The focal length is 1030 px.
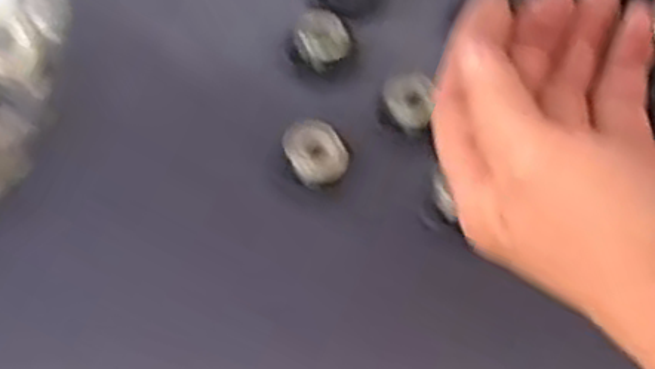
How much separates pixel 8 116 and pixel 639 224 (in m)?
0.23

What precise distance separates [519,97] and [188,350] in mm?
200

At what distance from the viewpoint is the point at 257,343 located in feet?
1.39

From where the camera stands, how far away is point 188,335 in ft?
1.40

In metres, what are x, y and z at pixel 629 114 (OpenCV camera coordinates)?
(0.101, -0.023, 0.337)

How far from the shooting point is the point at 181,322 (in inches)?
16.85

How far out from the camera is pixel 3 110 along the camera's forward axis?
1.254 feet

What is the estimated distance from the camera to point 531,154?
280mm

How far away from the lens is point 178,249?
1.387 ft

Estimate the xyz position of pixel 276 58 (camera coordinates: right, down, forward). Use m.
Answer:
(-0.022, -0.055, 0.452)

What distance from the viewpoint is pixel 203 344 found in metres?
0.43

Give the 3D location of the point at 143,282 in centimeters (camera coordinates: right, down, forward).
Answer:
(-7.5, 4.0, 42.8)

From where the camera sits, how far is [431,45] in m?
0.45

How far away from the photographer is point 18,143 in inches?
15.58
